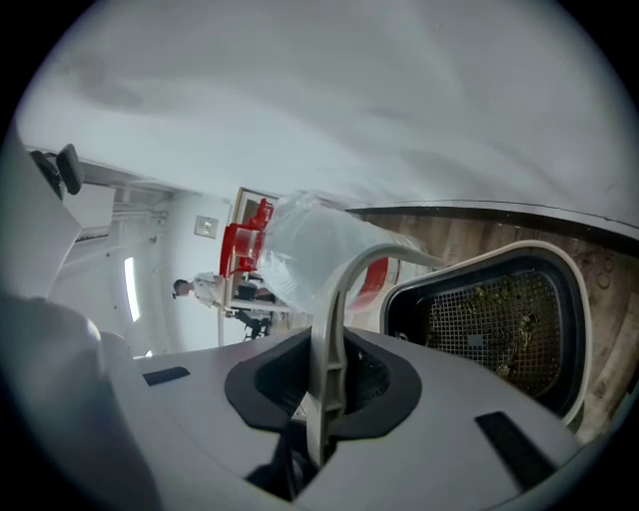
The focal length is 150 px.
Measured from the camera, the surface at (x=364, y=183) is 387 mm away.
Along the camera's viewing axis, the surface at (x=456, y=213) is 298 mm out.
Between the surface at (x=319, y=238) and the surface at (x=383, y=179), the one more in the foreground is the surface at (x=319, y=238).
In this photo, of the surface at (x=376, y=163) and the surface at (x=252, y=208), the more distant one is the surface at (x=252, y=208).
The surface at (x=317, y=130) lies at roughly 213 mm from the camera.
